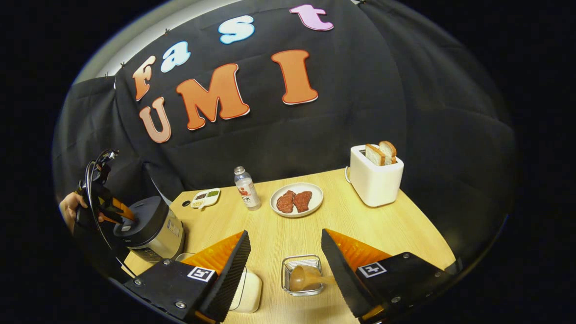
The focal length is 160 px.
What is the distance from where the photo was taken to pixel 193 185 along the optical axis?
2.921 ft

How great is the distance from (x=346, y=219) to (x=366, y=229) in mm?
80

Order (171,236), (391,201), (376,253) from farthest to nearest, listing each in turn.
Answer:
(391,201), (171,236), (376,253)

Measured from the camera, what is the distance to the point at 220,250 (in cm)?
9.6

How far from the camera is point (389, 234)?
31.8 cm

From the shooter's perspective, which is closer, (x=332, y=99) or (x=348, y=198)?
(x=348, y=198)

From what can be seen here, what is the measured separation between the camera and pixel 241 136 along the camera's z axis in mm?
730

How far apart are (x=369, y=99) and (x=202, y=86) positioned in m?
0.806

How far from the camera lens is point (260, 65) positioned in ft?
1.871

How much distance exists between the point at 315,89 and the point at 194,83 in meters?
0.589

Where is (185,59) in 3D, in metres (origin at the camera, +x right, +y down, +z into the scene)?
(-0.517, -0.604, 0.506)

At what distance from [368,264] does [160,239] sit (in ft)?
1.637

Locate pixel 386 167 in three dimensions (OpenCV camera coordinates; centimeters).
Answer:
(27.9, 1.7, 38.4)

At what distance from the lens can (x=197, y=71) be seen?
557mm

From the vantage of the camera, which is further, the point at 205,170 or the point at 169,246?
the point at 205,170

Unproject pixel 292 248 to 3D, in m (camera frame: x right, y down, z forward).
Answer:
(0.015, 0.267, 0.369)

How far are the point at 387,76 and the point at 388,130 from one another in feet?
1.072

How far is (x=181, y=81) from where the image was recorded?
57.0 centimetres

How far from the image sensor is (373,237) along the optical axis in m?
0.332

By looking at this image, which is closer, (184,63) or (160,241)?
(160,241)

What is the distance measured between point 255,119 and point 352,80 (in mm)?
501

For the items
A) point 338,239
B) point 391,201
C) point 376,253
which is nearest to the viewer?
point 376,253

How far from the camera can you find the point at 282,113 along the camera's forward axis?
2.214 ft
